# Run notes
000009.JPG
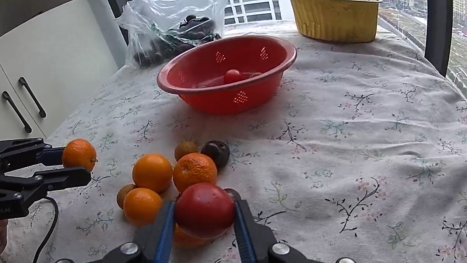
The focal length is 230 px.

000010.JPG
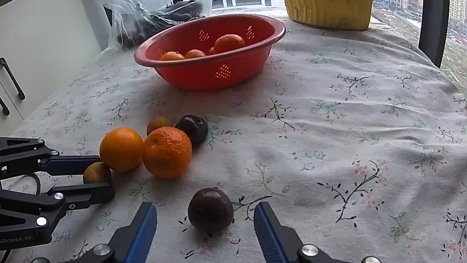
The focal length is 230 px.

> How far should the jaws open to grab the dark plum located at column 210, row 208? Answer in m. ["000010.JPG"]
about 0.028 metres
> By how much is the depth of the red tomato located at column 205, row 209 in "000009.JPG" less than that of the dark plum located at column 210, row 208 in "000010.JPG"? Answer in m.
0.022 metres
